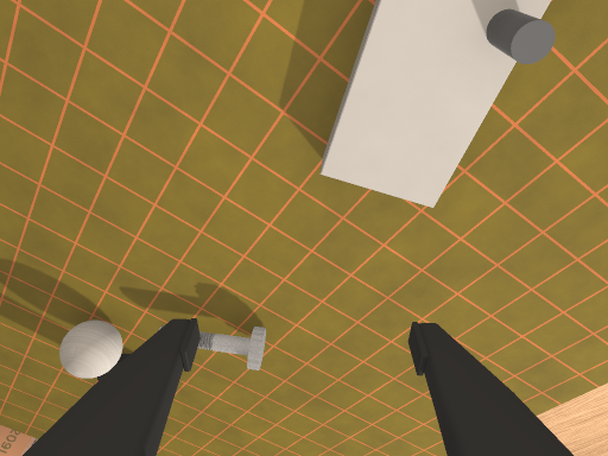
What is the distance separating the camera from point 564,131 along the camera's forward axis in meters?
0.310

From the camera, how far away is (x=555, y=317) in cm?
42.3

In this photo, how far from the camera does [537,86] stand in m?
0.294

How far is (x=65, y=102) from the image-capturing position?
0.336 metres

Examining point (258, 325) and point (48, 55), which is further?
point (258, 325)

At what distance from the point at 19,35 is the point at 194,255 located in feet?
0.774

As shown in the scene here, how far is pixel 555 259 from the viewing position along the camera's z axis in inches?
14.97

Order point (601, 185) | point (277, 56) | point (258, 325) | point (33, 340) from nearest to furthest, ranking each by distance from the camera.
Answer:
point (277, 56) < point (601, 185) < point (258, 325) < point (33, 340)

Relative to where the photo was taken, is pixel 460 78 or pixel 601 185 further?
pixel 601 185

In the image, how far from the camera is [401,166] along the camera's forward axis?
0.309m

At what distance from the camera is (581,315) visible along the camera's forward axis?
0.418m

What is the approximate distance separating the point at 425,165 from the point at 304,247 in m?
0.149

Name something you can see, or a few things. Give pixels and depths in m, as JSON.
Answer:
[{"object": "bolt", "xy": [236, 344], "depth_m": 0.452}, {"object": "box", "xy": [418, 94], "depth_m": 0.277}, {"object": "ball", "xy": [90, 349], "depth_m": 0.446}, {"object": "cylinder", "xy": [520, 36], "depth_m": 0.209}]

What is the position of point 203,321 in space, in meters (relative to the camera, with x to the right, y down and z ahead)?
(-0.121, 0.112, 0.479)

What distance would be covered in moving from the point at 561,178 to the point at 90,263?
1.548 ft

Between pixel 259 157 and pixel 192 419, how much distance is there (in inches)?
18.30

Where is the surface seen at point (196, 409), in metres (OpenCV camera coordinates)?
(-0.161, 0.271, 0.594)

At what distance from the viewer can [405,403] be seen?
0.536 m
